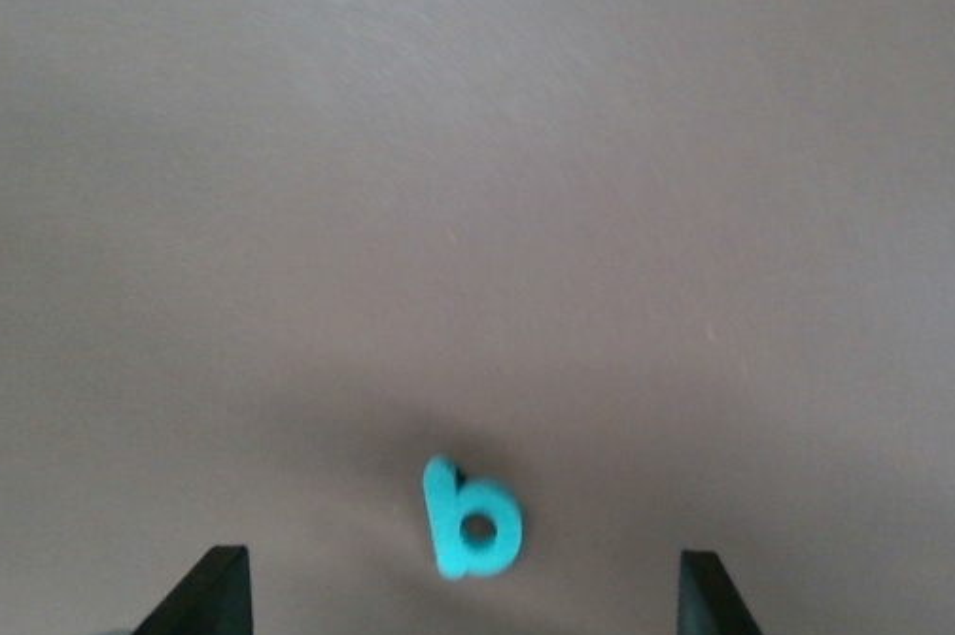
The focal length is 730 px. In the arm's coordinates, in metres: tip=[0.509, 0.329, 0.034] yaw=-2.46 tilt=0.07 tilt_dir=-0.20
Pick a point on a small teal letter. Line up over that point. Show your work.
Small teal letter: pixel (452, 497)
Where the gripper would land: (483, 513)
Gap right in the picture ≈ -0.008 m
Gap up in the picture ≈ 0.004 m
Picture right, in the arm's axes = (cos(yaw), sin(yaw)) = (cos(-2.46), sin(-2.46)) = (-0.777, -0.630)
Picture up, in the arm's axes = (-sin(yaw), cos(yaw)) = (0.630, -0.777)
Move = gap right × picture right + gap up × picture up = -0.008 × (-0.777, -0.630) + 0.004 × (0.630, -0.777) = (0.009, 0.002) m
Goal = tip + move = (0.509, 0.329) + (0.009, 0.002) = (0.518, 0.331) m
Distance to move = √(0.009² + 0.002²) = 0.009 m
Lined up before the move (within 0.02 m)? 0.009 < 0.02, so yes
